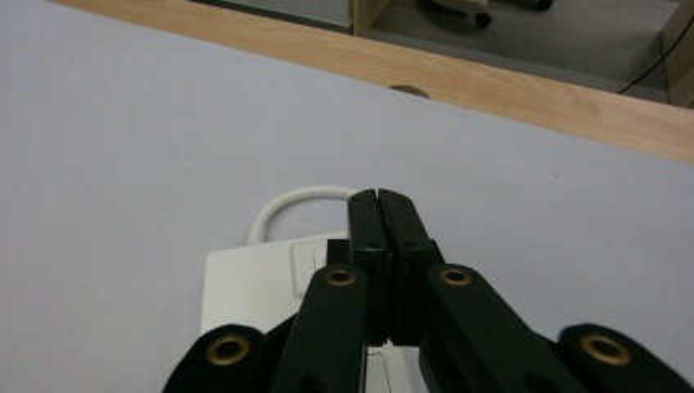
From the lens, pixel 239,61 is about 321 mm away.
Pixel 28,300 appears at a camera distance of 189 mm.
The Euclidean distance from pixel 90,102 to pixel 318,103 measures 189 mm.
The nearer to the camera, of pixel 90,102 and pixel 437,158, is pixel 437,158.
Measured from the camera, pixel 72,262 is 201 mm away.
